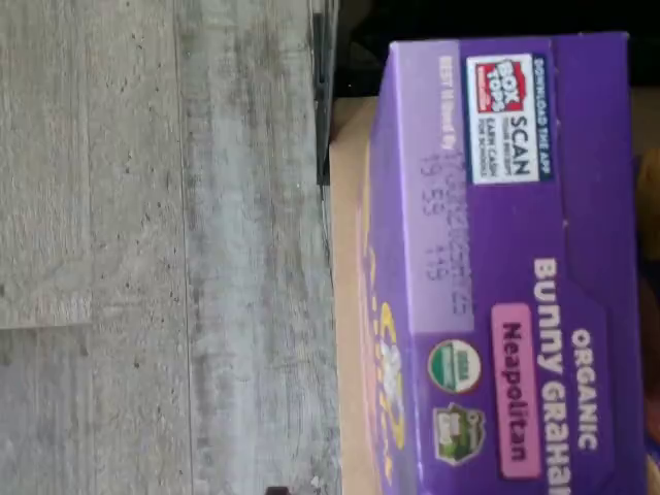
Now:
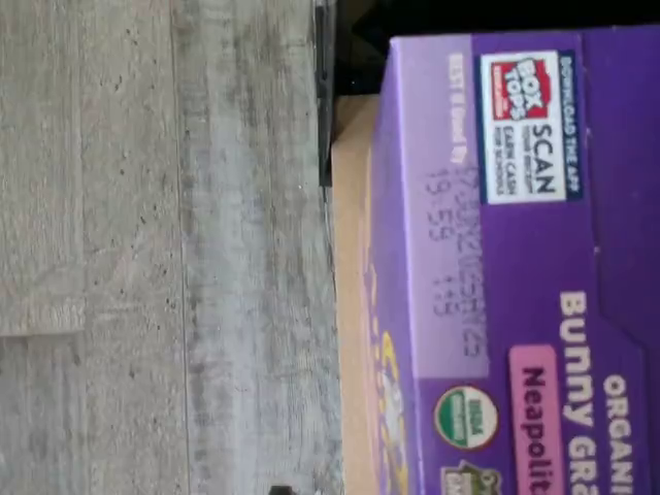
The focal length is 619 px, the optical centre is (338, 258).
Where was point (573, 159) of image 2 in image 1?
[545, 145]
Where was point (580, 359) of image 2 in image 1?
[551, 315]
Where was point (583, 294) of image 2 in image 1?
[553, 260]
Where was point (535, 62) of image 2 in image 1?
[513, 63]
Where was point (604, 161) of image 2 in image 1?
[572, 148]
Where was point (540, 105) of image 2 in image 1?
[517, 100]
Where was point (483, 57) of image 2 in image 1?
[468, 59]
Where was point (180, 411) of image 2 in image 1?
[184, 401]
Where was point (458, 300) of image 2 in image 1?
[448, 266]
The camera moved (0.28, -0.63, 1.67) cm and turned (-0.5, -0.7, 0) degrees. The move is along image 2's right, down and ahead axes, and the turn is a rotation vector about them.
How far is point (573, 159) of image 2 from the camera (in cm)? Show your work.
In image 1: (545, 145)
Lens distortion: small
Corrected for the turn = (545, 145) rotated by (0.5, 0.7, 0) degrees = (554, 139)
Shift in y = 139 - 159 = -20 px
Pixels from centre = 139 - 258 = -119 px
Depth = (focal length × move down - pixels from centre × move ahead) / shift = (619 × (-0.63) - (-119) × 1.67) / (-20) = (-389.97 - (-198.73)) / (-20) = -191.24 / (-20) = 9.6 cm
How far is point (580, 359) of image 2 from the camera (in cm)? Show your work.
In image 1: (551, 315)
Lens distortion: small
Corrected for the turn = (551, 315) rotated by (0.5, 0.7, 0) degrees = (559, 310)
Shift in y = 310 - 359 = -49 px
Pixels from centre = 310 - 258 = 52 px
Depth = (focal length × move down - pixels from centre × move ahead) / shift = (619 × (-0.63) - 52 × 1.67) / (-49) = (-389.97 - 86.84) / (-49) = -476.81 / (-49) = 9.7 cm
